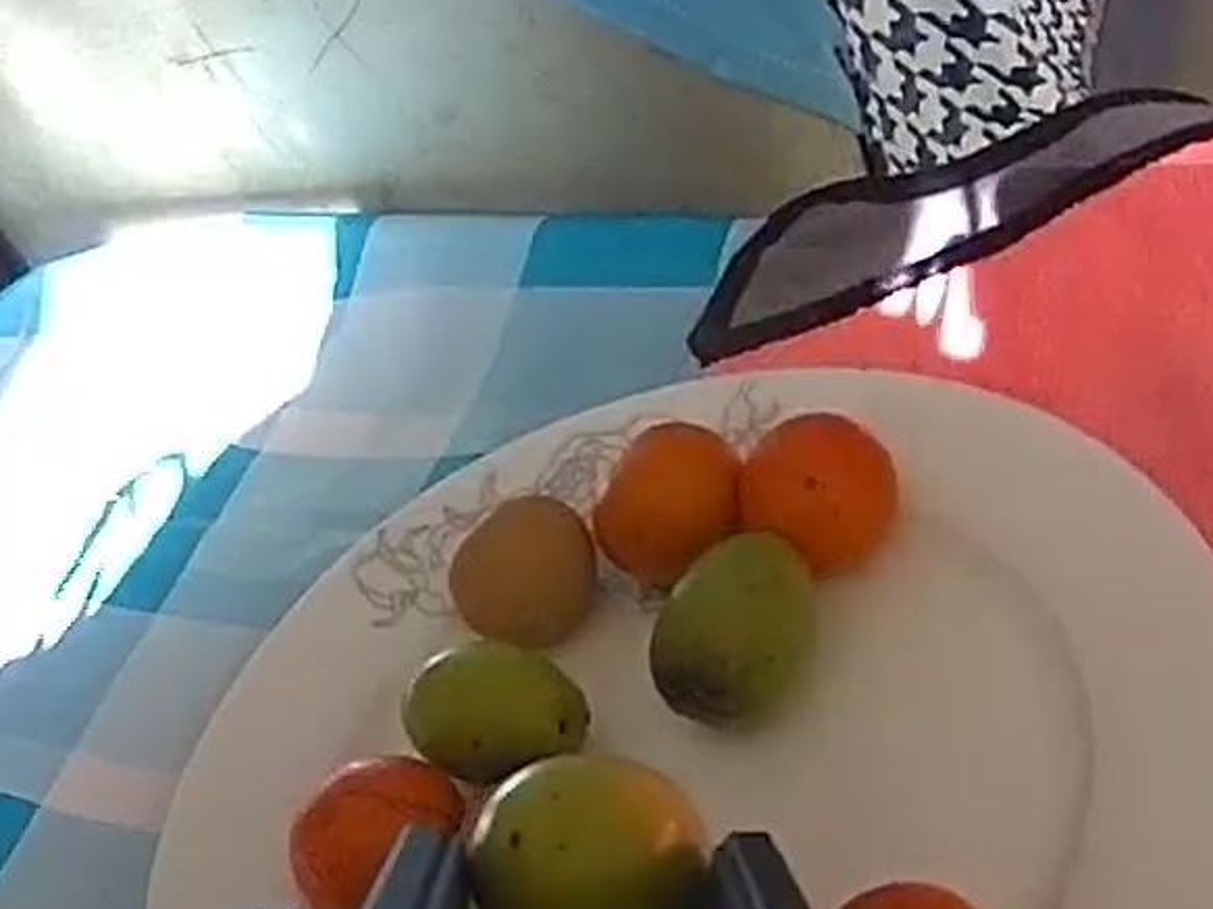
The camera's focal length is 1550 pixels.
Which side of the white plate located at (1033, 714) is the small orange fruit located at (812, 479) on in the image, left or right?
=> left
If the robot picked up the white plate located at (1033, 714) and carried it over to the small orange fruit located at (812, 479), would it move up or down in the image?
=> up
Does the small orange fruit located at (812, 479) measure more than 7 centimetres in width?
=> no
